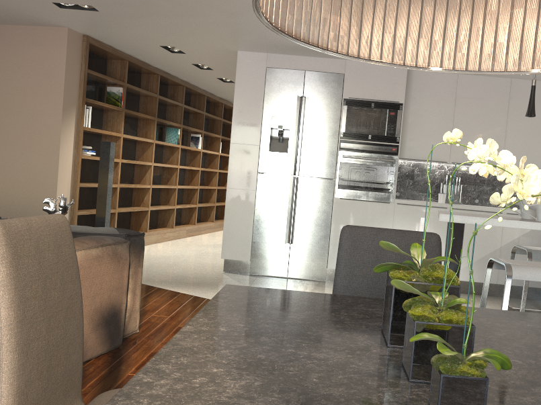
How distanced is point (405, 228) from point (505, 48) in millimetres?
5501

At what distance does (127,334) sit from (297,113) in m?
3.57

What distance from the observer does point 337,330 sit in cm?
141

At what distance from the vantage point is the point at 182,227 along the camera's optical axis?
977 centimetres

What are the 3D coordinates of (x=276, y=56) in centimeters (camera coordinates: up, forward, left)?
(163, 663, -7)

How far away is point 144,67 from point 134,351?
17.1 feet

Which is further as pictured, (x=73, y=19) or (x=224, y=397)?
(x=73, y=19)

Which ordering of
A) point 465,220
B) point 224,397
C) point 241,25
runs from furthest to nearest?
1. point 241,25
2. point 465,220
3. point 224,397

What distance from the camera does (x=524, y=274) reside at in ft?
8.96

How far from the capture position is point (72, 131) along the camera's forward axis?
262 inches

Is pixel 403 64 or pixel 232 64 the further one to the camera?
pixel 232 64

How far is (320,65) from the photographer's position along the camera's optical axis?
6.59 meters

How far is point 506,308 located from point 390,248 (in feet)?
5.48

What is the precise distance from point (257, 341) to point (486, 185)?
635 centimetres

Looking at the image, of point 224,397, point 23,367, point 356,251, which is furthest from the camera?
point 356,251

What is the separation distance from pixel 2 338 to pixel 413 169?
627cm

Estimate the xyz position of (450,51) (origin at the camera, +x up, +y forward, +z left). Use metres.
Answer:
(0.33, 1.26, -0.39)

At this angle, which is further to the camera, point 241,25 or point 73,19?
point 73,19

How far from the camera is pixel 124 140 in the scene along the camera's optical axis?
8.25 metres

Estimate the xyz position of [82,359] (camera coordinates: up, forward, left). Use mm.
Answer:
(-437, 1679, 521)

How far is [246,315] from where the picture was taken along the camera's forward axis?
1.50 metres

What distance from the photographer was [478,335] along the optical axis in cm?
146

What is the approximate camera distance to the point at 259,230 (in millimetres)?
6721
